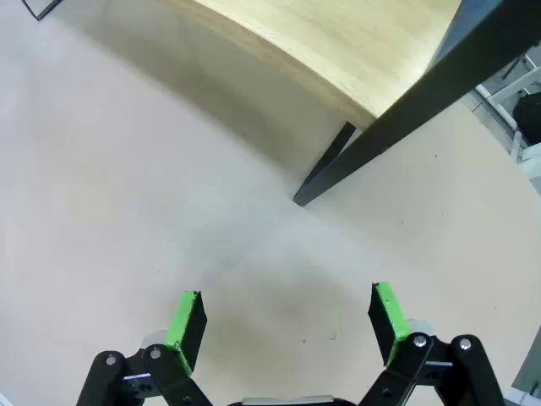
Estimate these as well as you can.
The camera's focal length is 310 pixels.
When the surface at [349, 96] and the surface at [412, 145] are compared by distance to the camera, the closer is the surface at [349, 96].
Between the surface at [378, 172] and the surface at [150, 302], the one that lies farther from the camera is the surface at [378, 172].
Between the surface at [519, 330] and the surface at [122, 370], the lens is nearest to the surface at [122, 370].
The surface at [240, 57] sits 27.3 cm from the camera.
